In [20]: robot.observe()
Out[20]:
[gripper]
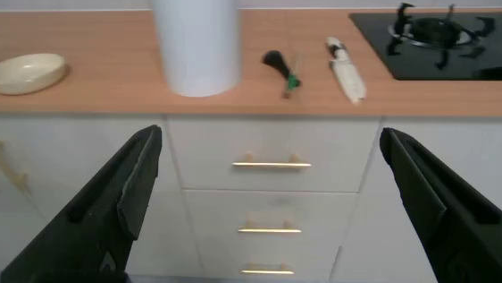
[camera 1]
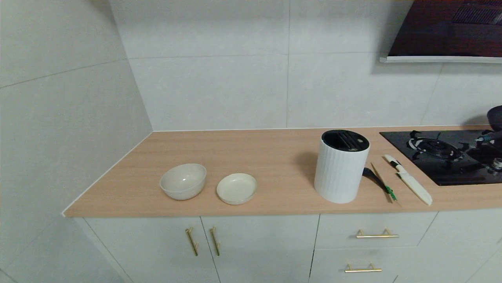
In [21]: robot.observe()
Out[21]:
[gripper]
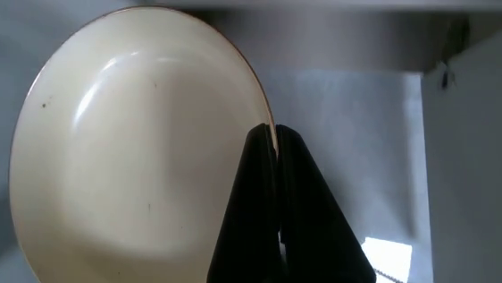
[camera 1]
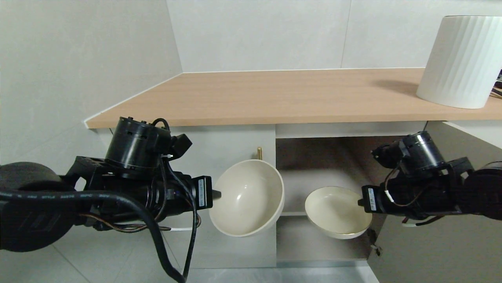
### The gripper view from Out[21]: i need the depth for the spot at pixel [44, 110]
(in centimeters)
16.7

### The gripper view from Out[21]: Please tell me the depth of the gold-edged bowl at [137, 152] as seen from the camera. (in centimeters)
17.3

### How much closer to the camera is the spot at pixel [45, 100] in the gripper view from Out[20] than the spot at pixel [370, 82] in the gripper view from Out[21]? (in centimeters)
13.6

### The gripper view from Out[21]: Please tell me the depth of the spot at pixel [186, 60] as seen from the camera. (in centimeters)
16.2

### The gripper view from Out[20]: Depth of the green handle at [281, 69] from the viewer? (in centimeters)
56.2

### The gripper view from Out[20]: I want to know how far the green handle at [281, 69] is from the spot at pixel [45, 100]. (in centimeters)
42.4

